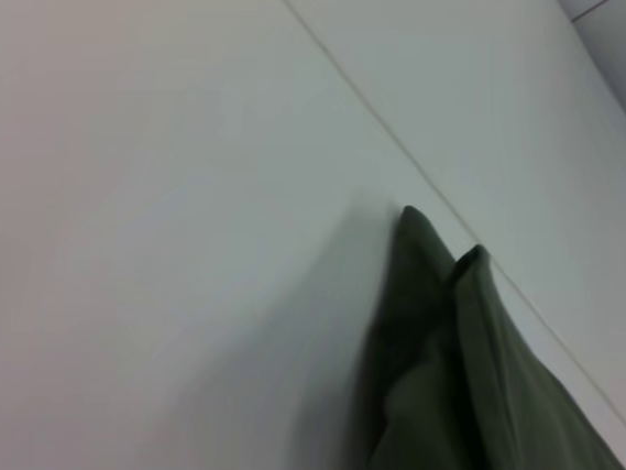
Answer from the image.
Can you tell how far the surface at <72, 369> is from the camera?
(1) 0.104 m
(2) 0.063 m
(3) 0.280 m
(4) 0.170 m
4
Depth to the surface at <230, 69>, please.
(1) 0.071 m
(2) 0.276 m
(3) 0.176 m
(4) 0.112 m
2
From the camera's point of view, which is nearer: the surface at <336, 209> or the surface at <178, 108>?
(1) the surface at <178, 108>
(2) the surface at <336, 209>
1
